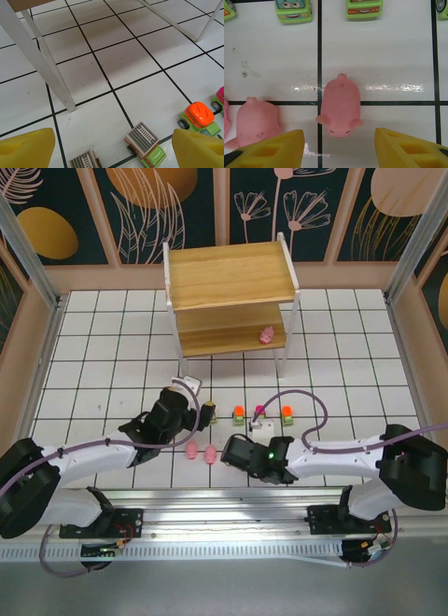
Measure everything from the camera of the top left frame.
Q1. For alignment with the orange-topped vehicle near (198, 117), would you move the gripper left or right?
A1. Right.

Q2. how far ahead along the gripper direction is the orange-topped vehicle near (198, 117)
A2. 0.062 metres.

